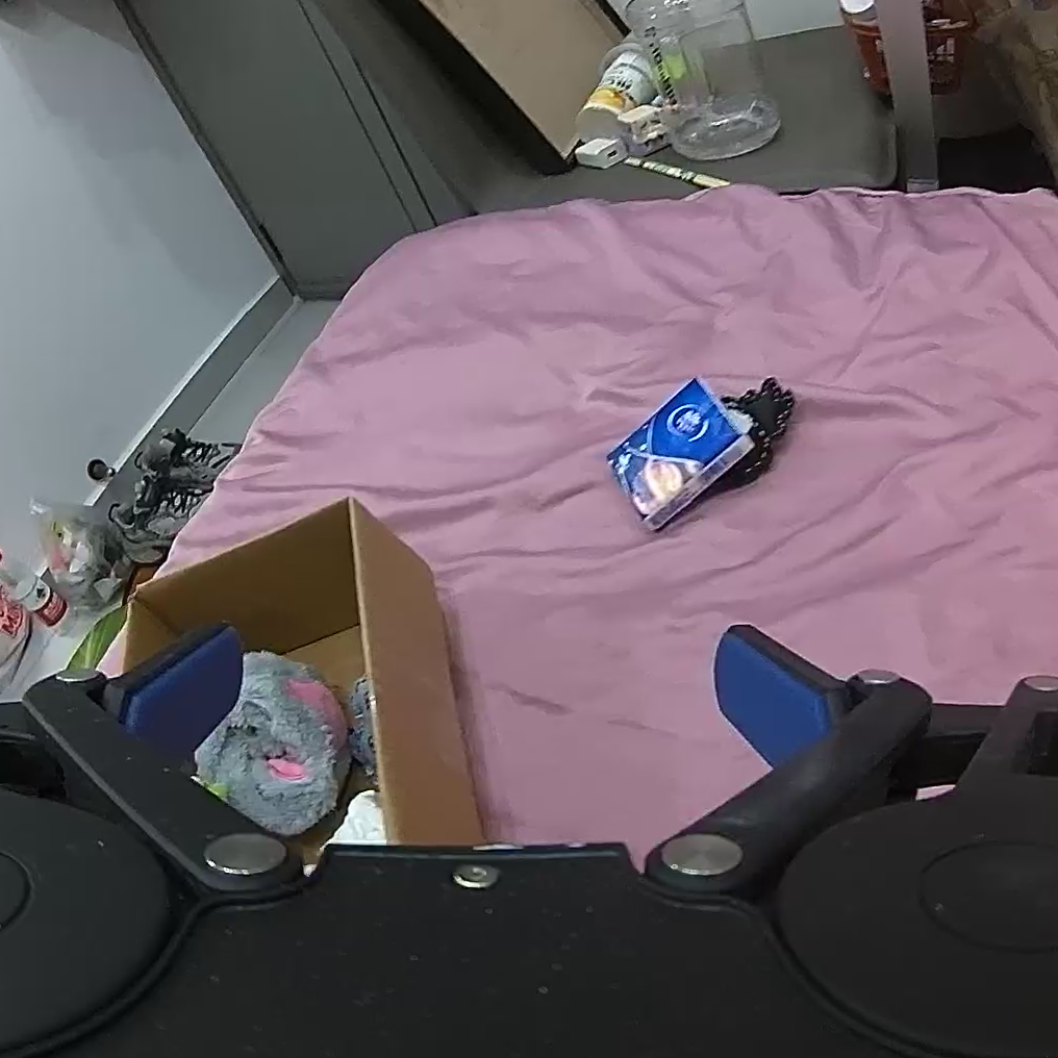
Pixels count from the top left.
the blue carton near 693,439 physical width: 7 cm
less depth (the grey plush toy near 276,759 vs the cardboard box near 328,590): the grey plush toy
